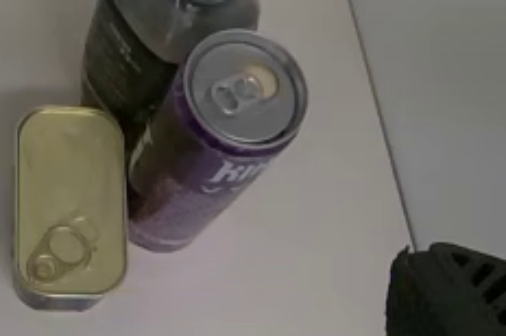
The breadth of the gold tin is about 5.6 cm.
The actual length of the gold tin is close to 10.3 cm.
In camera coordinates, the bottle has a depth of 38.1 cm.
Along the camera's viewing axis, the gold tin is 43.3 cm out.
